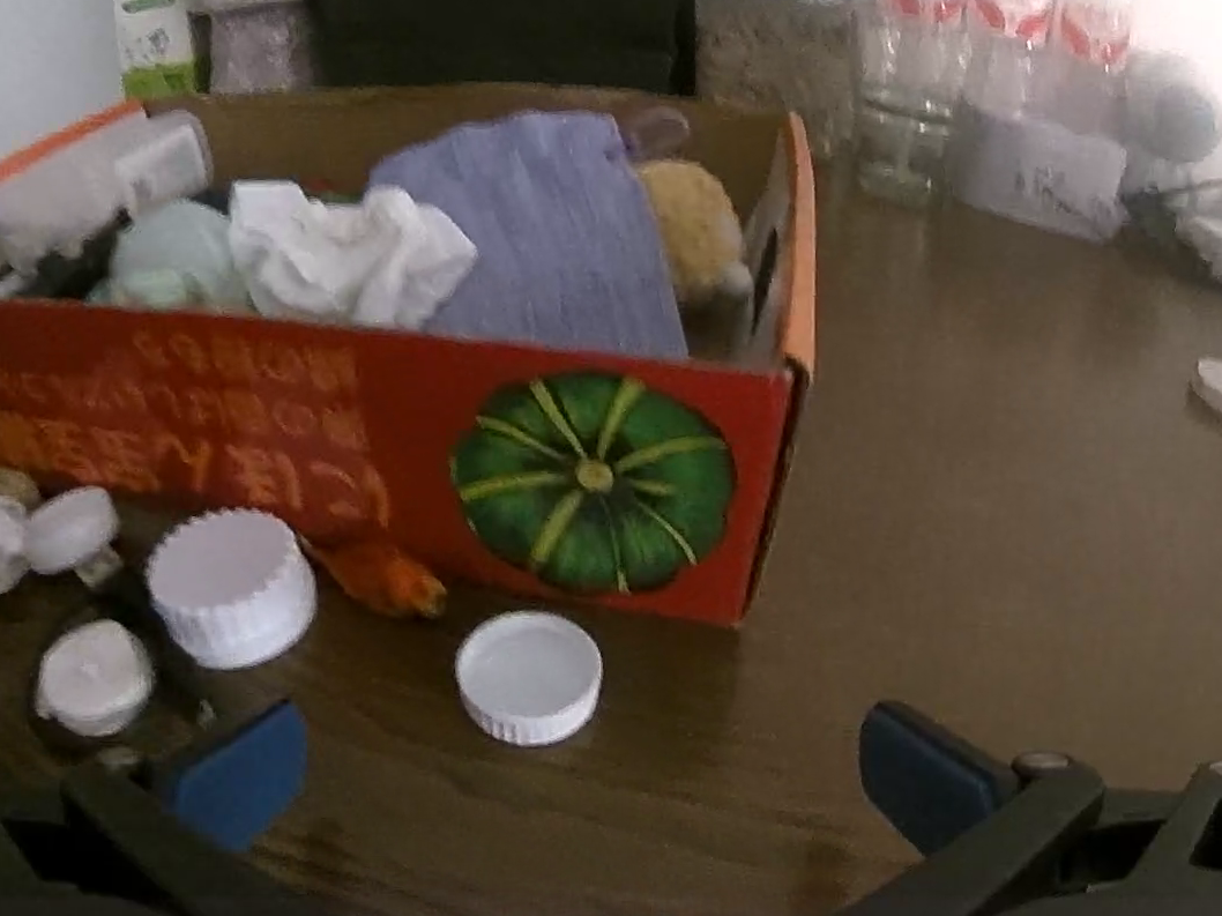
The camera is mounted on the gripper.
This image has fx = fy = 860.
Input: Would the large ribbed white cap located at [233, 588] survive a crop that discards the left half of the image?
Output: no
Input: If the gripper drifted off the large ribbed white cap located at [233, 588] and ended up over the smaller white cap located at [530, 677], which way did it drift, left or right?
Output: right
